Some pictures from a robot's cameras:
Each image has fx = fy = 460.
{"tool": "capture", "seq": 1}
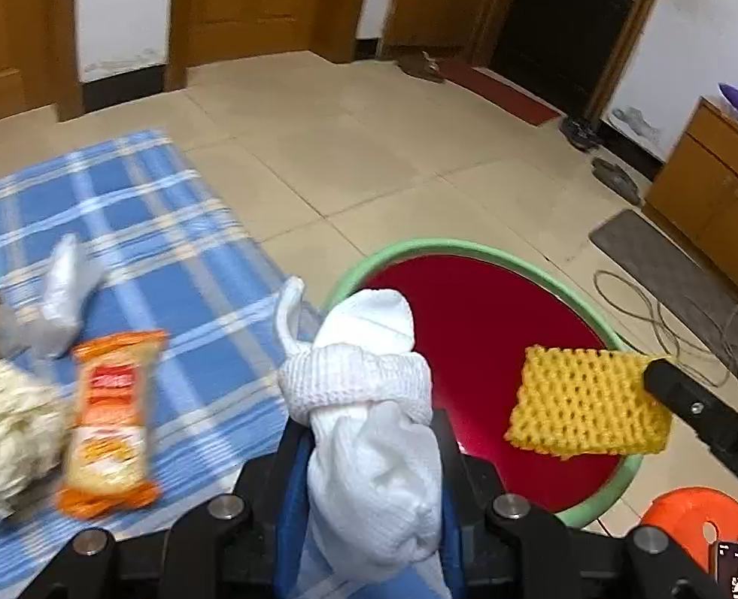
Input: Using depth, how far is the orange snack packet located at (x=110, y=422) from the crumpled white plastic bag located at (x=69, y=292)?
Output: 8.3 cm
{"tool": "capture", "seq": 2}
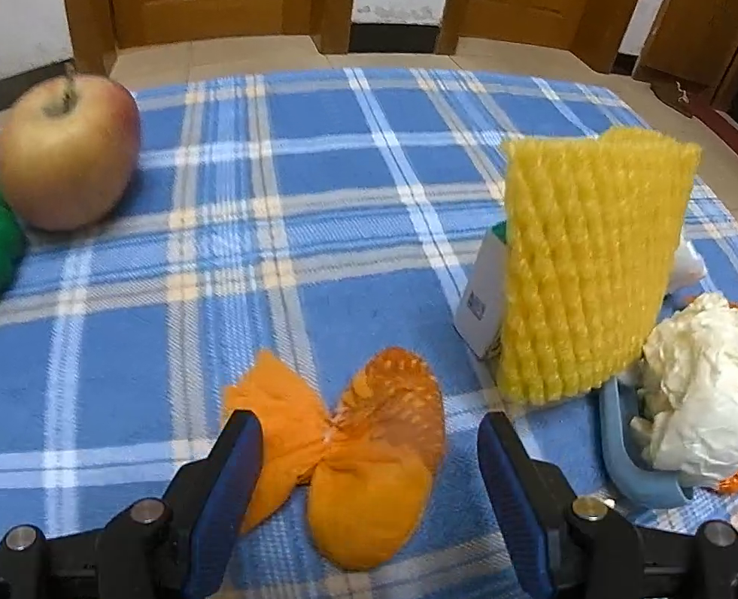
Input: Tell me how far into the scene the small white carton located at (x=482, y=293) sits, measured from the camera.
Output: 14.6 cm
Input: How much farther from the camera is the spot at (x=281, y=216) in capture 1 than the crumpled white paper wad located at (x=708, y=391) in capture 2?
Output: 110.7 cm
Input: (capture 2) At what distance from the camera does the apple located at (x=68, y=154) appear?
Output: 14.4 cm
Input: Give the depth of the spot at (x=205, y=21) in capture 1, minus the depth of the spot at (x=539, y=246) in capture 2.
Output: 155.3 cm
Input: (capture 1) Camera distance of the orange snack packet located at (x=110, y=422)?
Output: 18.1 cm
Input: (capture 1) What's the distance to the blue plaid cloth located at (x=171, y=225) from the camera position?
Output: 30.4 cm
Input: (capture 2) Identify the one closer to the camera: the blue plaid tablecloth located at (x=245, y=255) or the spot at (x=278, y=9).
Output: The blue plaid tablecloth located at (x=245, y=255)
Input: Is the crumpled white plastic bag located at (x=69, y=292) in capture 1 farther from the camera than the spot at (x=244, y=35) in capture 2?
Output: No
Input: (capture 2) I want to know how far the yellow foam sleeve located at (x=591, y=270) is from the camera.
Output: 11.4 cm
